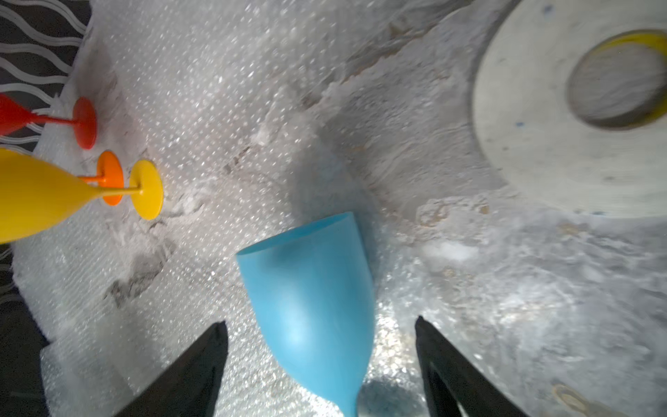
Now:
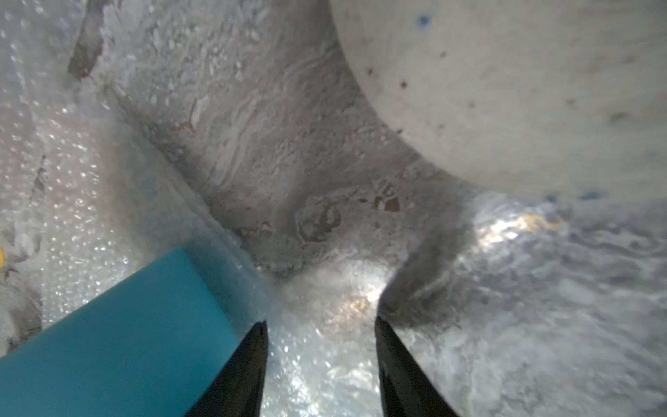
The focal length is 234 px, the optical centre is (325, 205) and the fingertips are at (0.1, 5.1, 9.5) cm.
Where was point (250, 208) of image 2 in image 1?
[386, 201]
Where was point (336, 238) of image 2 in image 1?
[442, 226]
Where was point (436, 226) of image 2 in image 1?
[509, 225]
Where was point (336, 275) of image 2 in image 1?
[437, 249]
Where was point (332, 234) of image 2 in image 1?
[440, 223]
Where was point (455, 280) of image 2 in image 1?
[518, 260]
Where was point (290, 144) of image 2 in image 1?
[426, 168]
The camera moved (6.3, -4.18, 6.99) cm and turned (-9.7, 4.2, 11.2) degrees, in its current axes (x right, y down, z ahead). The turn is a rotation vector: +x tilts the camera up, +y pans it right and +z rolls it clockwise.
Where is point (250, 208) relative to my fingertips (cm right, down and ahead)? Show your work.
Match in image 1: (386, 201)
Lens distortion: small
Without the rotation = (386, 201) rotated by (9.7, -4.2, -11.2) degrees = (363, 151)
Shift in x = 363 − 250 = 113 px
Pixels from centre = 363 − 325 = 38 px
Depth = (focal length × move right − pixels from centre × move ahead) ÷ shift = (234 × 6.3 − 38 × 6.99) ÷ 113 = (1474.2 − 265.62) ÷ 113 = 1208.58 ÷ 113 = 10.7 cm
Right of the camera = (x − centre x) × depth ÷ focal length = (250 − 325) × 10.7 ÷ 234 = -3.4 cm
Down from the camera = (y − centre y) × depth ÷ focal length = (208 − 205) × 10.7 ÷ 234 = 0.1 cm
From the fingertips = (right, down, depth) − fingertips = (-3.4, 0.1, 10.7) − (0.1, 5.1, 9.5) = (-3.5, -5.0, 1.2) cm
Between the fingers? no
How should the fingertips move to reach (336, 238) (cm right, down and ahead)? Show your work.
Match in image 1: (442, 226)
Lens distortion: small
Without the rotation = (442, 226) rotated by (9.7, -4.2, -11.2) degrees = (420, 166)
Shift in x = 420 − 336 = 84 px
Pixels from centre = 420 − 325 = 95 px
Depth = (focal length × move right − pixels from centre × move ahead) ÷ shift = (234 × 6.3 − 95 × 6.99) ÷ 84 = (1474.2 − 664.05) ÷ 84 = 810.15 ÷ 84 = 9.6 cm
Right of the camera = (x − centre x) × depth ÷ focal length = (336 − 325) × 9.6 ÷ 234 = 0.5 cm
Down from the camera = (y − centre y) × depth ÷ focal length = (238 − 205) × 9.6 ÷ 234 = 1.4 cm
From the fingertips = (right, down, depth) − fingertips = (0.5, 1.4, 9.6) − (0.1, 5.1, 9.5) = (0.4, -3.7, 0.1) cm
Between the fingers? no
